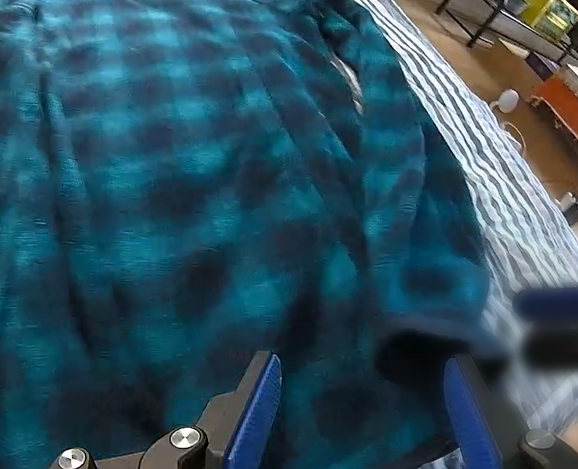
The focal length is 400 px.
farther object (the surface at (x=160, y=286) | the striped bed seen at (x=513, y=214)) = The striped bed seen at (x=513, y=214).
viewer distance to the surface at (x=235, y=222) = 23.6 centimetres.
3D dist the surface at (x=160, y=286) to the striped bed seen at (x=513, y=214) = 35.9 centimetres.
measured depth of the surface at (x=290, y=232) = 24.1 centimetres.
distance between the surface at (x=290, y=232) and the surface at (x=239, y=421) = 16.3 centimetres.
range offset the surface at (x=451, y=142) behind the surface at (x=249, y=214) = 16.3 centimetres.
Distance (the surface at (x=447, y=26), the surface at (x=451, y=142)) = 182.0 centimetres.
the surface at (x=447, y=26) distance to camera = 178.3 centimetres.
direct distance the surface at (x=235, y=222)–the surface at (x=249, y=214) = 1.1 centimetres.
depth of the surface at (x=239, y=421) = 8.4 centimetres.
